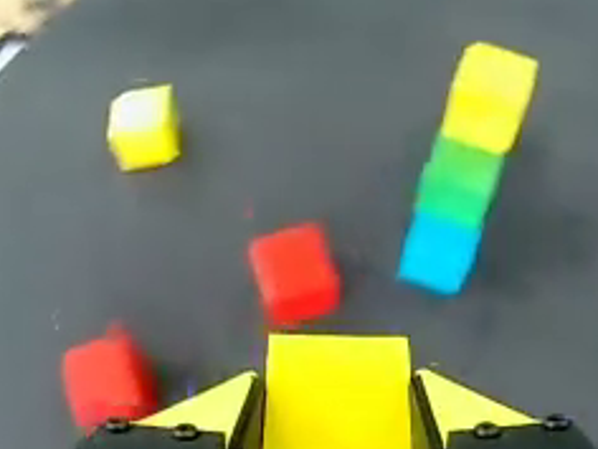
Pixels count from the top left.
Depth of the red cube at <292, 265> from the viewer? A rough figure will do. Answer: 0.23 m
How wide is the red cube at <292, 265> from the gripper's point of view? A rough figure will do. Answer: 0.03 m
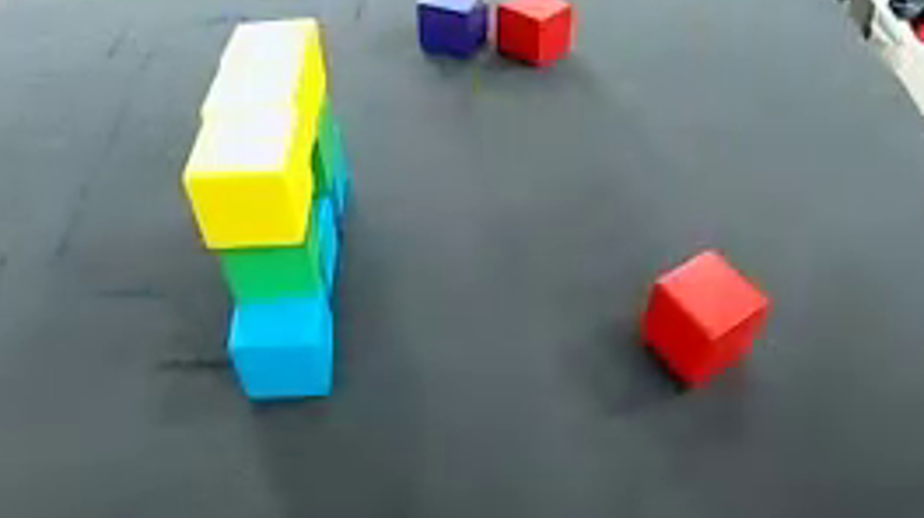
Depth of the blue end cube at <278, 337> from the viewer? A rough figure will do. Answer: 0.24 m
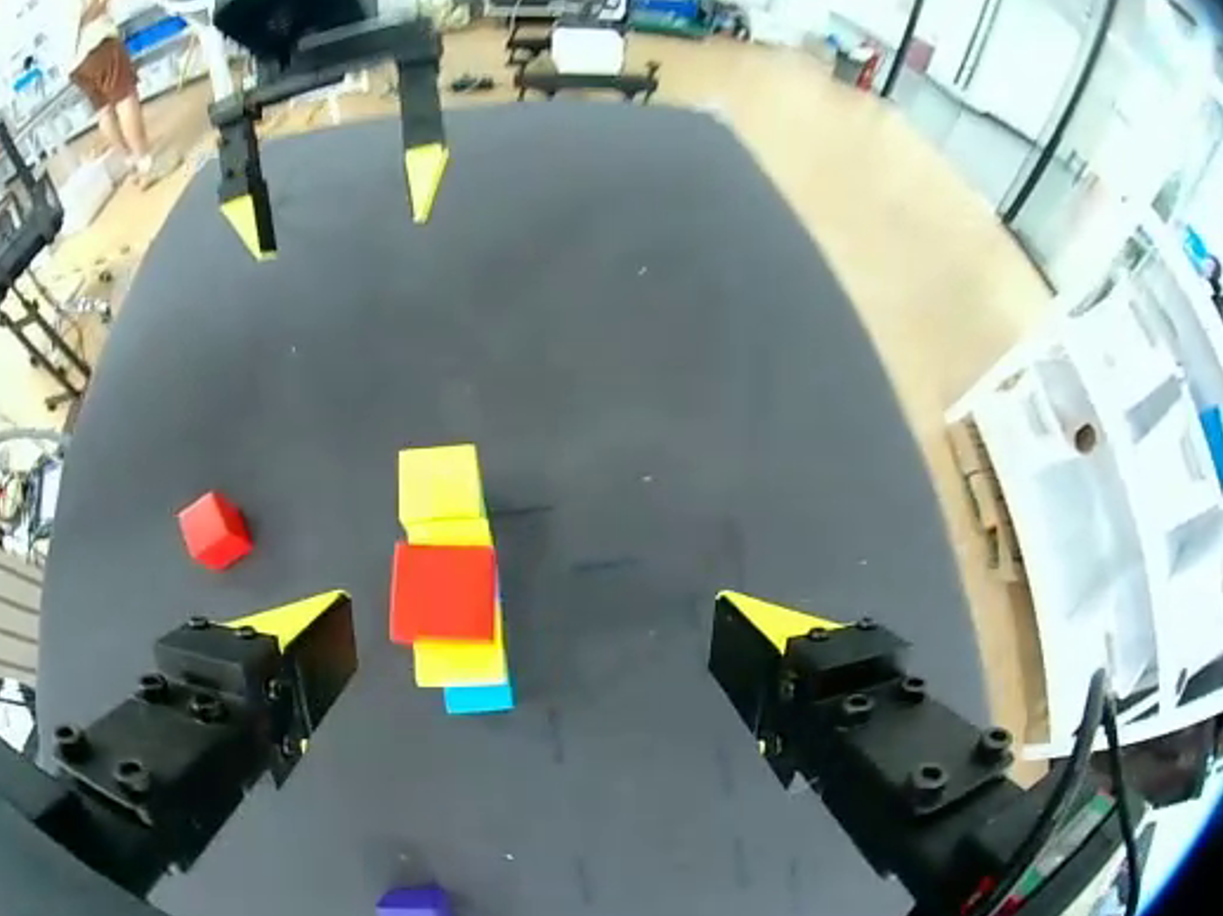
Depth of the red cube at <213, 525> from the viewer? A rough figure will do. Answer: 0.23 m
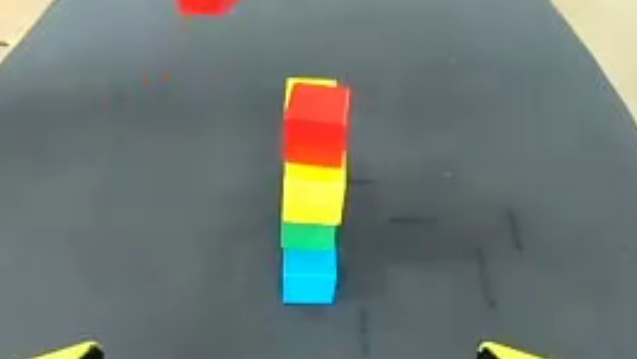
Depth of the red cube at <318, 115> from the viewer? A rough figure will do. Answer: 0.24 m
